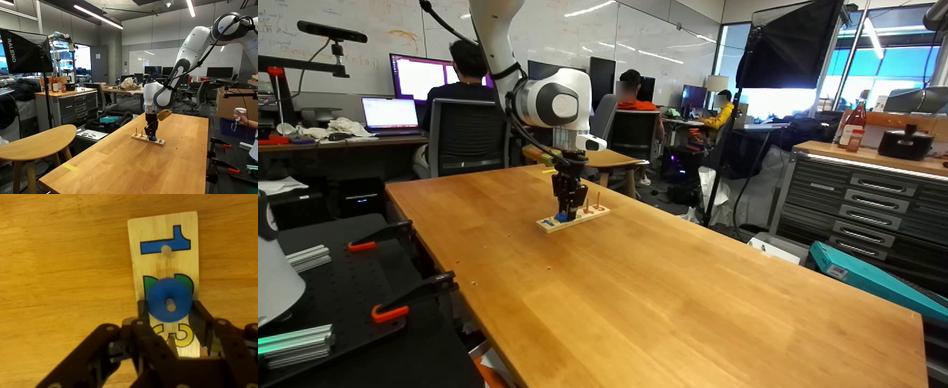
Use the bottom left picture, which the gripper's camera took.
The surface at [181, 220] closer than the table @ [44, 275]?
Yes
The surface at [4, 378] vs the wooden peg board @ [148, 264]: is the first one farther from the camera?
Yes
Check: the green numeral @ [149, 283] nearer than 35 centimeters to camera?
Yes
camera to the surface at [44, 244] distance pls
17.3 centimeters.
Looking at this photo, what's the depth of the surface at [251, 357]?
Maybe 8.6 centimeters.
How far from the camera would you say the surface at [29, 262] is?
Around 17.9 centimeters.
